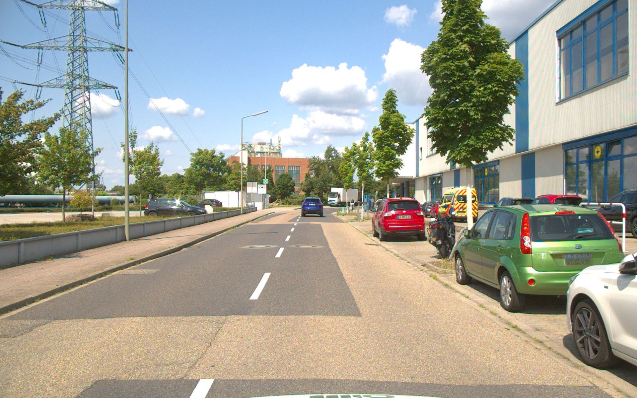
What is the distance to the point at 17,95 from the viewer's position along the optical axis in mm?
15825

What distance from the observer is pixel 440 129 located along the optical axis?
1235cm

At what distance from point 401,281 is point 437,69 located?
15.6 ft

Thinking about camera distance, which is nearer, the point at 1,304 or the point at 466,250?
the point at 1,304

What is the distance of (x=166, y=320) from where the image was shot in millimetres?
7018

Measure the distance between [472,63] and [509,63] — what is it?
0.78 metres

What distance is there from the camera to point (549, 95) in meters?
27.0

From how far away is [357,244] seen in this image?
20.0m

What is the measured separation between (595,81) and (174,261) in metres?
19.5

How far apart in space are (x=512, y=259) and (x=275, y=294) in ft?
12.3

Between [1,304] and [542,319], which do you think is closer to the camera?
[542,319]

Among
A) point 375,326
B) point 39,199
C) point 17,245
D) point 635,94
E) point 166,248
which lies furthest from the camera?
point 39,199

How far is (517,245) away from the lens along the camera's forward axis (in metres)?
7.63

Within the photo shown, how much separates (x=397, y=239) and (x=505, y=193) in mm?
15146

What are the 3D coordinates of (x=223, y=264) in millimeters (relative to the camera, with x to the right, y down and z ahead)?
(-2458, 1605, 13090)

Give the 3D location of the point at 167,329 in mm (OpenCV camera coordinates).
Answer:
(-1891, 1540, 6466)

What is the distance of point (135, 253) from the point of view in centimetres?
1555

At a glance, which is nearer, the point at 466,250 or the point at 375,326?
the point at 375,326

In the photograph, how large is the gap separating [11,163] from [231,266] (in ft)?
26.6

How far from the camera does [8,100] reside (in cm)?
1576

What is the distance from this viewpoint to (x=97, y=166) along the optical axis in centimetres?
2247

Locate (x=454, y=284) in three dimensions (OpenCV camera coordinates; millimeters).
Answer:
(2547, 1642, 10434)

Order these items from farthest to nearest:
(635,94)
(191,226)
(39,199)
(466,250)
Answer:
(39,199), (191,226), (635,94), (466,250)
